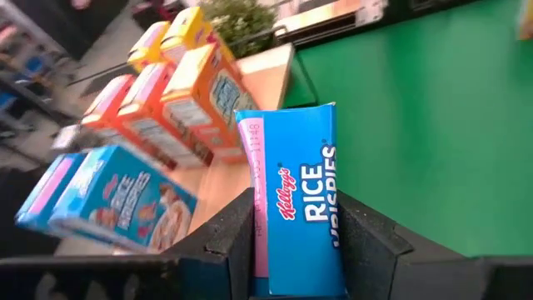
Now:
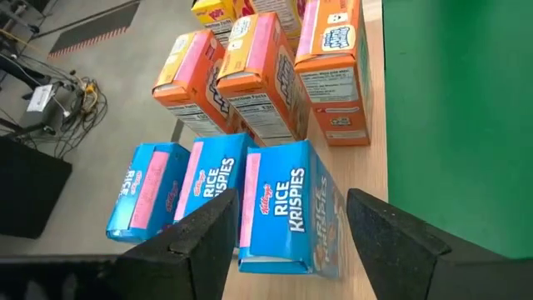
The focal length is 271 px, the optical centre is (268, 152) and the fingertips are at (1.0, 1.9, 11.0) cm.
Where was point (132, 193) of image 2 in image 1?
[38, 189]
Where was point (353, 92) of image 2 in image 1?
[206, 117]
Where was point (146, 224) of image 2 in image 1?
[40, 210]
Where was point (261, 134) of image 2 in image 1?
[170, 152]
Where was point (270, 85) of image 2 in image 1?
[155, 112]
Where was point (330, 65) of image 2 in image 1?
[178, 96]
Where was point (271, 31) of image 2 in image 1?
[161, 74]
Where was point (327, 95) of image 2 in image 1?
[191, 119]
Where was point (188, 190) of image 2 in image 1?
[70, 184]
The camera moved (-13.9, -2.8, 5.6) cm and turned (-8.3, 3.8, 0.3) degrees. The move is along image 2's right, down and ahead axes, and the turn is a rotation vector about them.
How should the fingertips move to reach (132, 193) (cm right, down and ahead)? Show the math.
Same point in image 1: (38, 189)
Lens distortion: small
Corrected for the turn = (38, 189) rotated by (8.3, -3.8, -0.3) degrees = (8, 152)
Parallax in x = 8 - 132 = -124 px
Pixels from centre = 8 - 268 = -260 px
Depth = (focal length * move right - pixels from centre * move ahead) / parallax = (271 * (-13.9) - (-260) * 5.6) / (-124) = (-3766.9 - (-1456)) / (-124) = -2310.9 / (-124) = 18.6 cm
Right of the camera: about -9.5 cm
Down from the camera: about 2.8 cm
From the fingertips = (right, down, depth) - fingertips = (-9.5, 2.8, 18.6) - (1.0, 1.9, 11.0) = (-10.5, 0.9, 7.6) cm
Between the fingers? no
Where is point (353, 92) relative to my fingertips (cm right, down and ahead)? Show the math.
Same point in image 1: (206, 117)
Lens distortion: small
Corrected for the turn = (206, 117) rotated by (8.3, -3.8, -0.3) degrees = (184, 75)
Parallax in x = 184 - 353 = -169 px
Pixels from centre = 184 - 268 = -84 px
Depth = (focal length * move right - pixels from centre * move ahead) / parallax = (271 * (-13.9) - (-84) * 5.6) / (-169) = (-3766.9 - (-470.4)) / (-169) = -3296.5 / (-169) = 19.5 cm
Right of the camera = (x - centre x) * depth / focal length = (353 - 268) * 19.5 / 271 = 6.1 cm
Down from the camera = (y - centre y) * depth / focal length = (92 - 152) * 19.5 / 271 = -4.3 cm
From the fingertips = (right, down, depth) - fingertips = (6.1, -4.3, 19.5) - (1.0, 1.9, 11.0) = (5.1, -6.2, 8.5) cm
Between the fingers? no
